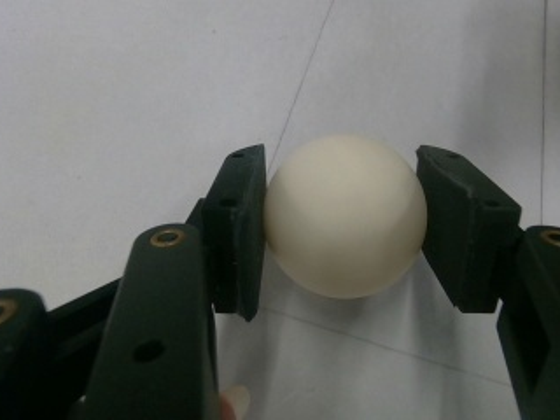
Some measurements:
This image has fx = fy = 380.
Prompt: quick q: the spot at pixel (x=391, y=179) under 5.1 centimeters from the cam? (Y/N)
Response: N

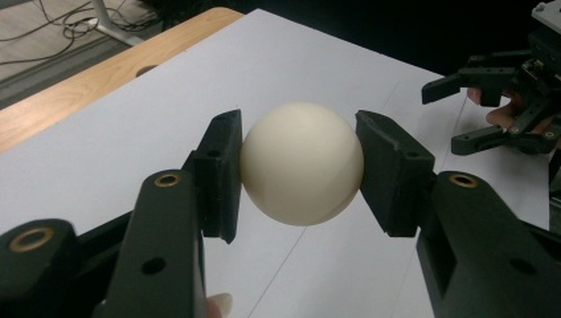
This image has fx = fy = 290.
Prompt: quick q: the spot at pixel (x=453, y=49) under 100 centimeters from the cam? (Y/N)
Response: Y

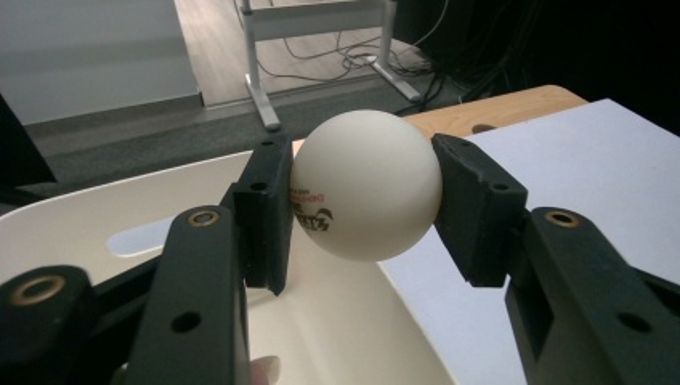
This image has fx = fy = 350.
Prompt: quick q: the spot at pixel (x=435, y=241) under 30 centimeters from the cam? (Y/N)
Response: N

